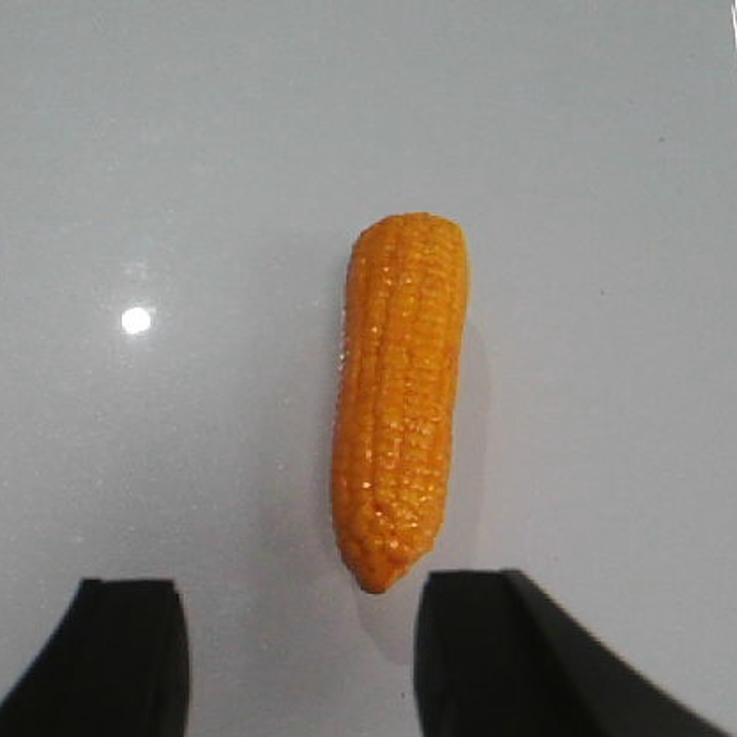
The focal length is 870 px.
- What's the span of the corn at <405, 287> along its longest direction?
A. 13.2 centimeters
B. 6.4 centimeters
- A. 13.2 centimeters
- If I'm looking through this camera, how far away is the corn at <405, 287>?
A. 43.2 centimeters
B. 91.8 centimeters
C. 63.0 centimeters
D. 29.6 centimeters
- D. 29.6 centimeters
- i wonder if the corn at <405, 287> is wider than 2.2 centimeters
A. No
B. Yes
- B. Yes
